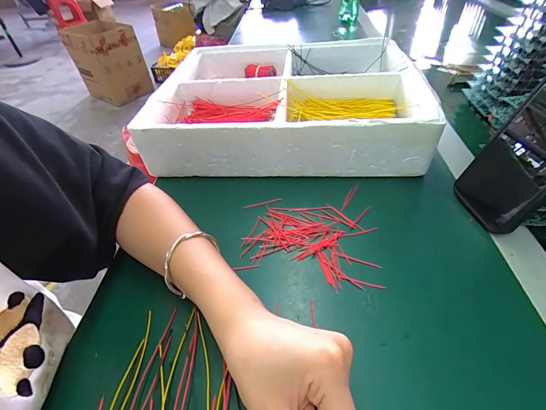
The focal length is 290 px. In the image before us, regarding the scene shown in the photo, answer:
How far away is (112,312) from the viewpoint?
0.919ft

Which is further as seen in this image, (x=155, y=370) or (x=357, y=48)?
(x=357, y=48)

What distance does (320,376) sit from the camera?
6.28 inches

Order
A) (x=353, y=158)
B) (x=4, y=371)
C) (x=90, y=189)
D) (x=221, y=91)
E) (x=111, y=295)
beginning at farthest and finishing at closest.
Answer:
(x=221, y=91) > (x=353, y=158) > (x=111, y=295) > (x=90, y=189) > (x=4, y=371)

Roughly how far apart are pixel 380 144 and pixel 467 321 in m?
0.196

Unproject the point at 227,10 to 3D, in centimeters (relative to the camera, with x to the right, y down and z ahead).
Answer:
(-32.8, -141.2, 212.8)

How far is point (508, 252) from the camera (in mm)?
287

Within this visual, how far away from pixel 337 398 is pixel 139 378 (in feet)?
0.517

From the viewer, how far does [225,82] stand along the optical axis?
1.564 ft

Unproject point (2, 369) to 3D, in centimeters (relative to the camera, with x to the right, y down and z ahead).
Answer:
(-16.8, 10.2, 18.2)

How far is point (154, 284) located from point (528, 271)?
34.9cm

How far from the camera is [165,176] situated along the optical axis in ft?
1.348

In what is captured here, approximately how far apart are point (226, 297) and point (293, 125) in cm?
20.7

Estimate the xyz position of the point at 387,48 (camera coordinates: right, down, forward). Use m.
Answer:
(0.198, -0.271, 0.507)

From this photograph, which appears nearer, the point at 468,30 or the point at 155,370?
the point at 155,370

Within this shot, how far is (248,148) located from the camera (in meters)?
0.364

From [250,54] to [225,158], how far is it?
0.294m

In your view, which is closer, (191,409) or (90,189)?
(191,409)

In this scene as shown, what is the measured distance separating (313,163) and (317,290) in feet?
0.540

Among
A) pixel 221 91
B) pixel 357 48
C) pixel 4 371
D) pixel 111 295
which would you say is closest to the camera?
pixel 4 371

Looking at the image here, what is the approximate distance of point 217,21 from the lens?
2.247m

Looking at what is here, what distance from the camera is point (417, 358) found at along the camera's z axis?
22.6 cm

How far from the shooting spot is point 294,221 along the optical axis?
33.5cm
